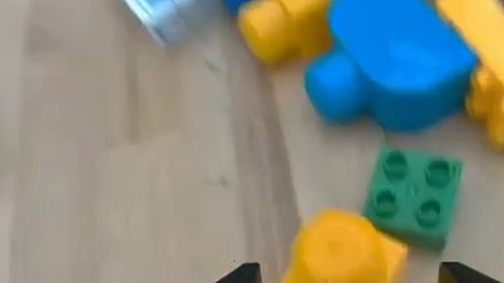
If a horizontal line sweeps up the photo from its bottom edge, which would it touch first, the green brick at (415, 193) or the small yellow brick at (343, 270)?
the small yellow brick
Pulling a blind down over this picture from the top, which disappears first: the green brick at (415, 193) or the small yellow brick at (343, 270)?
the green brick
